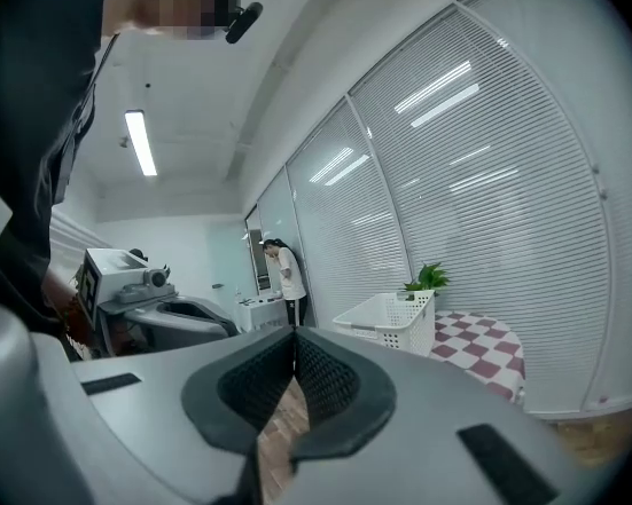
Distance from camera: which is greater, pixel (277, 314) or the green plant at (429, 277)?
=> pixel (277, 314)
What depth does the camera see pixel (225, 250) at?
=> 10.2 ft
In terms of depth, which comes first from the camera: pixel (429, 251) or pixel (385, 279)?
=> pixel (429, 251)
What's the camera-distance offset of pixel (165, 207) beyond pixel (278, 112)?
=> 2.4 ft
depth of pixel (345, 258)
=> 4.6 ft
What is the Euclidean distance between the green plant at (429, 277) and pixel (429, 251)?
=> 0.6 ft
